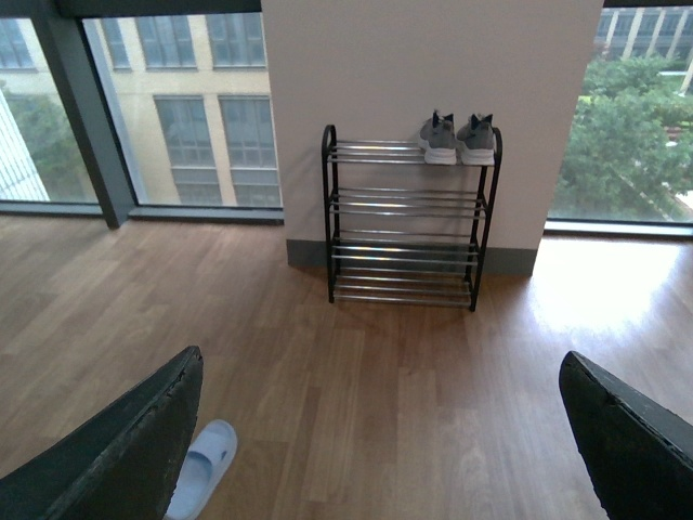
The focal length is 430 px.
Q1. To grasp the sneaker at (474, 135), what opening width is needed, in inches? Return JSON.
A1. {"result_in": 4}

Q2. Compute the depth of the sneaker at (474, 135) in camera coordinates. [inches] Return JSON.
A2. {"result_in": 45}

